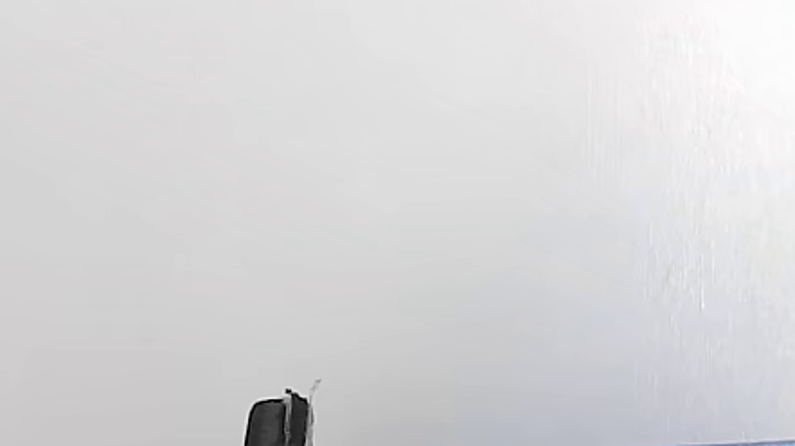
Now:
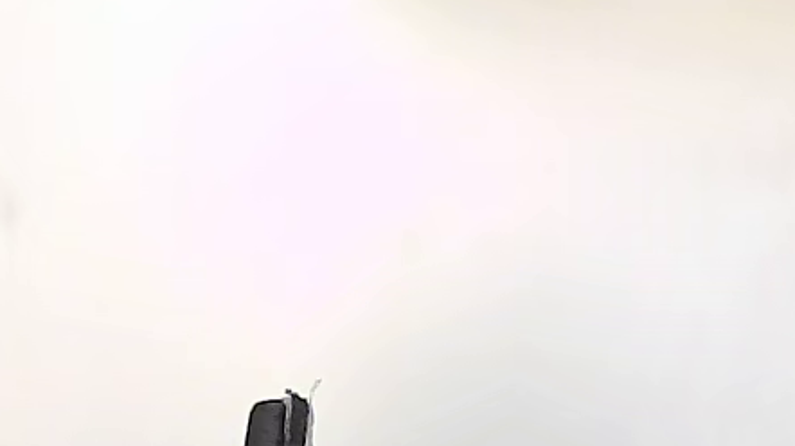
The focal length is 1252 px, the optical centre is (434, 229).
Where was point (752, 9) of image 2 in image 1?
out of view
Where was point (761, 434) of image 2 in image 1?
out of view
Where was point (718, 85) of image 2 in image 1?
out of view
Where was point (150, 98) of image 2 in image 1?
out of view
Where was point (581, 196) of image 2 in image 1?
out of view
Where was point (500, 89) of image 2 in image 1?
out of view
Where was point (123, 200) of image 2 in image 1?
out of view
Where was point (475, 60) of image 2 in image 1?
out of view
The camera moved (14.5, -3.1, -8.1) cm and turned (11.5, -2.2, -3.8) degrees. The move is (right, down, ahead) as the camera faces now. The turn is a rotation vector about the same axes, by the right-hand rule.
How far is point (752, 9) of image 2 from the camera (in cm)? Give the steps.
Match in image 1: out of view, so can't triangulate
Estimated depth: about 28.9 cm
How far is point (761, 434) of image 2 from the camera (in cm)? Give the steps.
Match in image 1: out of view, so can't triangulate
Estimated depth: about 24.0 cm
